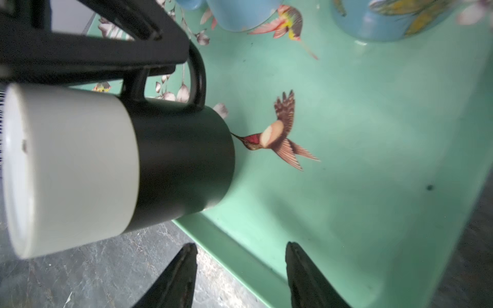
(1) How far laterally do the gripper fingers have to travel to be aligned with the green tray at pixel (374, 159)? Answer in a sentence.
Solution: The TCP must translate sideways to align with the green tray at pixel (374, 159), by 9.3 cm right.
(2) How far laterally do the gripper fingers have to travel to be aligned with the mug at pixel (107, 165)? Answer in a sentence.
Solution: The TCP must translate sideways to align with the mug at pixel (107, 165), by 5.4 cm left.
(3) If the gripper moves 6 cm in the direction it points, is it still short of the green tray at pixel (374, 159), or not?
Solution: no
